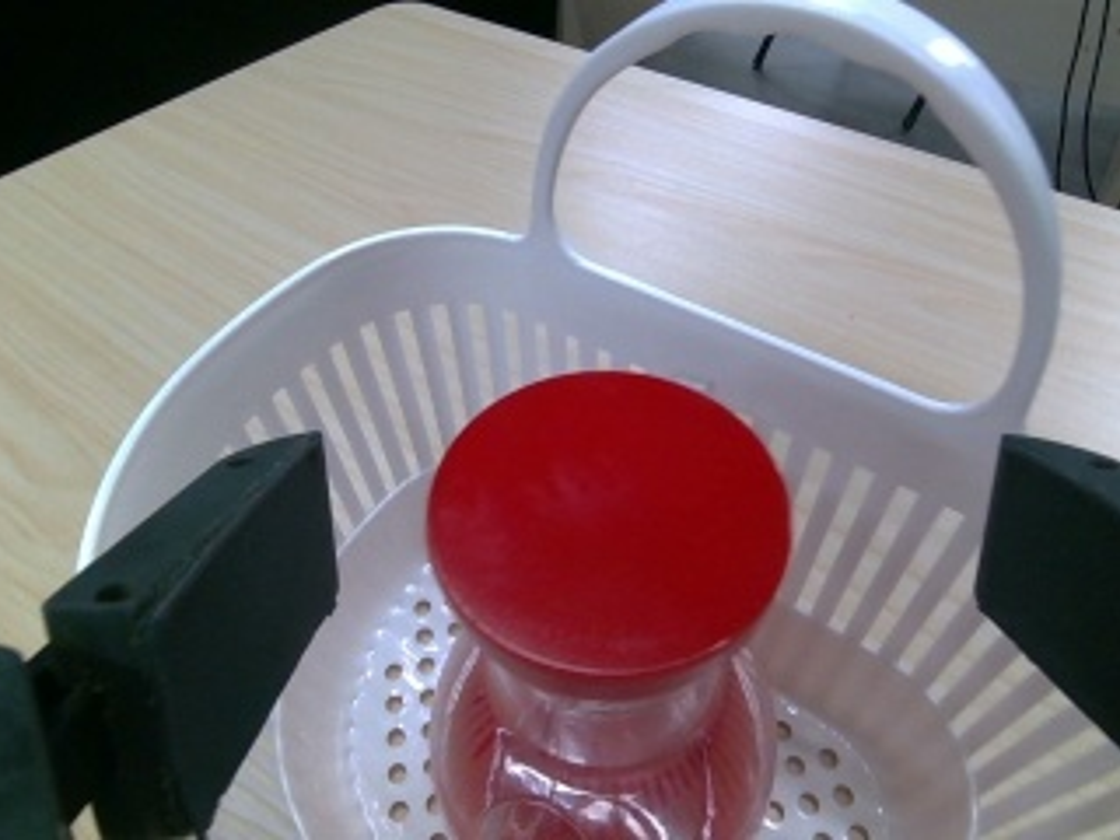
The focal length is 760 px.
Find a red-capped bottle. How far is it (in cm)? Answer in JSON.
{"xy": [610, 498], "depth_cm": 9.1}
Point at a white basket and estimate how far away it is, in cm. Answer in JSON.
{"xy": [936, 743], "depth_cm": 16.3}
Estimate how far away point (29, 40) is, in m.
0.789
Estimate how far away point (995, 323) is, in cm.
28.6
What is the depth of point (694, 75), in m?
1.834
